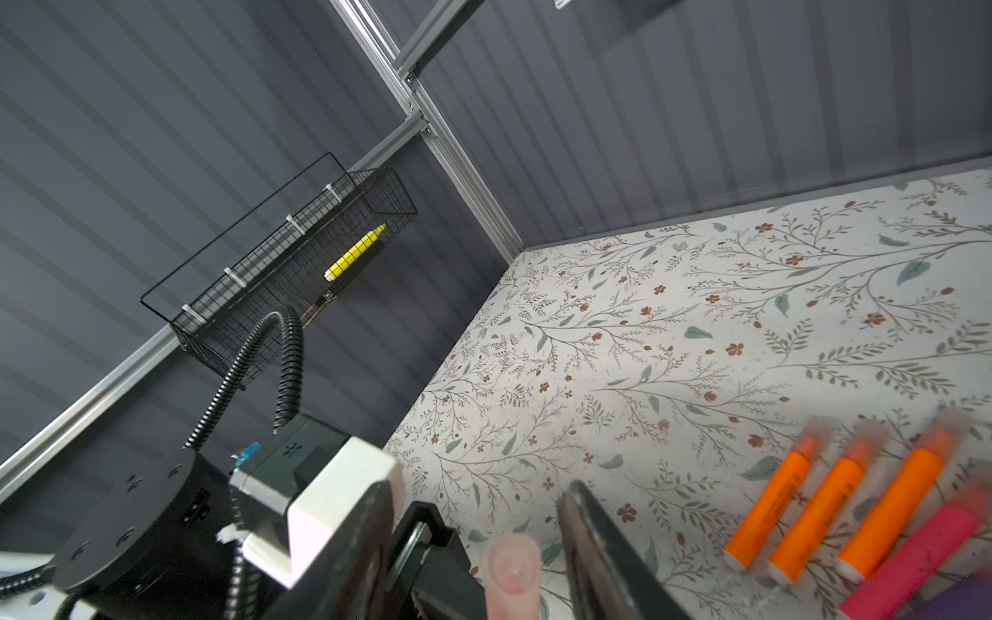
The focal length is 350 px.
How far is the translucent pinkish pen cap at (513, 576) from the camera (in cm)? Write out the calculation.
Actual size ≈ 1.6 cm
Opposite edges: (483, 576), (539, 576)
Size in the image = 539 - 483 = 56 px
Distance from the camera = focal length * actual size / size in the image = 350 * 1.6 / 56 = 10.0 cm
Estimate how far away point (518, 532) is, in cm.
38.4
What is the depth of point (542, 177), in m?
0.735
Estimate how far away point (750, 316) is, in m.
0.388
